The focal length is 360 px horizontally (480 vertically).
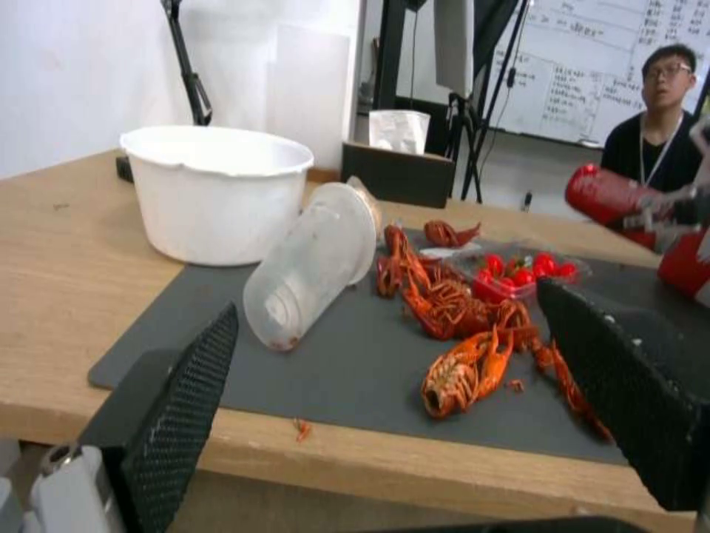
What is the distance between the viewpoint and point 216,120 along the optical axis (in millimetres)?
795

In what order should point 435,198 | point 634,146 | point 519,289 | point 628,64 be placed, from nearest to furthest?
point 519,289
point 435,198
point 634,146
point 628,64

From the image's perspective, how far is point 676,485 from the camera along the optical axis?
0.237 feet

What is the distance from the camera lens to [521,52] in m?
2.40

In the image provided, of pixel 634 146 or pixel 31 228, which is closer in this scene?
pixel 31 228

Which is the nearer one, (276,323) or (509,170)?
(276,323)

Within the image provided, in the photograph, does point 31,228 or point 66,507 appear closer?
point 66,507

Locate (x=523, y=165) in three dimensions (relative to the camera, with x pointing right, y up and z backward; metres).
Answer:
(1.320, 0.625, -2.783)

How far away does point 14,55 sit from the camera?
76.4 centimetres

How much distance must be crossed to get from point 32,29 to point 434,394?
1.00 m

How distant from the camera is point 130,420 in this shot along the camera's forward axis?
7.2 cm

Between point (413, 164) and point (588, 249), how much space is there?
37.0cm

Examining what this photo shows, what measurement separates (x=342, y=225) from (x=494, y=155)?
107.52 inches

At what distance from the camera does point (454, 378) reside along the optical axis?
26.2 cm

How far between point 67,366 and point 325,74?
0.63 m

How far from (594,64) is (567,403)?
2.81m

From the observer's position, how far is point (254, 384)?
27.7 cm

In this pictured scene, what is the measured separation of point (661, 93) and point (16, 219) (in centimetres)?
227.2

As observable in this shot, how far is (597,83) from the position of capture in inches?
96.19

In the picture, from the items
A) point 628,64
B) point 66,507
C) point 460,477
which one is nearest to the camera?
point 66,507

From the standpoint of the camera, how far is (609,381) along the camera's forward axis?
3.49 inches

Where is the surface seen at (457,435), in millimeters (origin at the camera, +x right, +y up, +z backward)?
(75, -89, -260)

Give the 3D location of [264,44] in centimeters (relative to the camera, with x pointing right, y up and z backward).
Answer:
(-19.2, 36.0, -74.9)
